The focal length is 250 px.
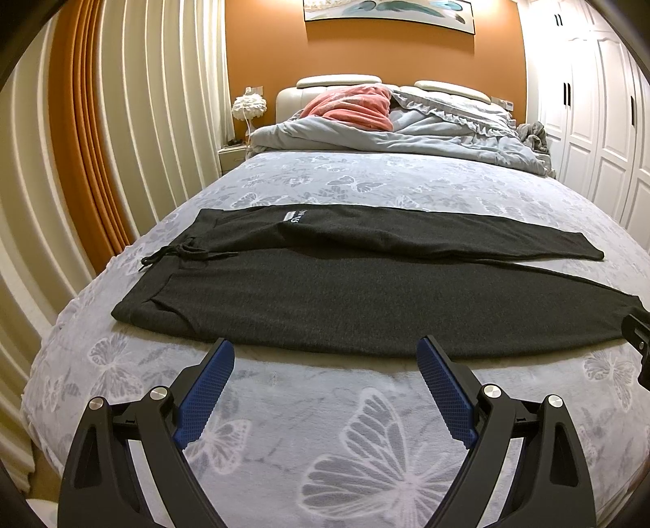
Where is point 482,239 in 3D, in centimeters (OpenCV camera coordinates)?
(26.1, -5.6, 35.9)

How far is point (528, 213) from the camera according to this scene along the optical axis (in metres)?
0.460

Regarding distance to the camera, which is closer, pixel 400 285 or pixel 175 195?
pixel 400 285

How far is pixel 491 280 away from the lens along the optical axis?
10.82 inches

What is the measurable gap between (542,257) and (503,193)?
1.198 feet

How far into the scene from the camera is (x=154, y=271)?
31.8 cm

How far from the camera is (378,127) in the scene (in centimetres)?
104.4

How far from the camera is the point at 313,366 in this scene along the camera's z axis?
206mm

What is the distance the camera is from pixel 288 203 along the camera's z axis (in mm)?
507

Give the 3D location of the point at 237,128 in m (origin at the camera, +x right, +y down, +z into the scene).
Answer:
(-0.785, -1.285, 1.876)

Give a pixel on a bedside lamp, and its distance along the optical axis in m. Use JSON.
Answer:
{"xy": [249, 106], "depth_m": 1.601}

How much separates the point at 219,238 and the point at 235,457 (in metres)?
0.320

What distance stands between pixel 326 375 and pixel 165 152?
150.9 centimetres

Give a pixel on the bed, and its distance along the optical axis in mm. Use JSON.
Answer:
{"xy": [325, 427], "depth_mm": 161}

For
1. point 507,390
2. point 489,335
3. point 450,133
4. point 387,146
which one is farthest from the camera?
point 450,133

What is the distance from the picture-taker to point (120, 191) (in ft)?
2.745

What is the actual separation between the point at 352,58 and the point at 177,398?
7.261 ft

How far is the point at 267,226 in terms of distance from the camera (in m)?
0.374

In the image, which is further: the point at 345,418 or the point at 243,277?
the point at 243,277
